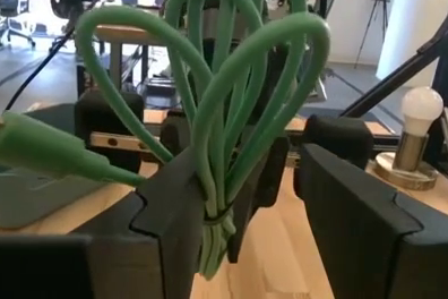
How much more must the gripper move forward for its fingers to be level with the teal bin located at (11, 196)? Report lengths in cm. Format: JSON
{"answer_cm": 23.2}

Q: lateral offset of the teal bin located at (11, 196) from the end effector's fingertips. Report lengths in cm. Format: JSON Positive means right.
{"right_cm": -23.5}

